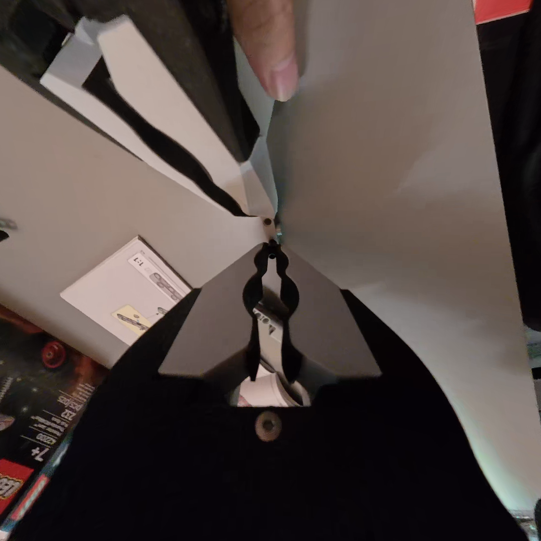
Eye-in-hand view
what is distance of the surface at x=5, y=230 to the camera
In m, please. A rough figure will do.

Roughly 0.19 metres.

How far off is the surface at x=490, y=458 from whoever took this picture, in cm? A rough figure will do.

It's about 32 centimetres away.

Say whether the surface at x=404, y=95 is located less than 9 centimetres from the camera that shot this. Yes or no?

No.

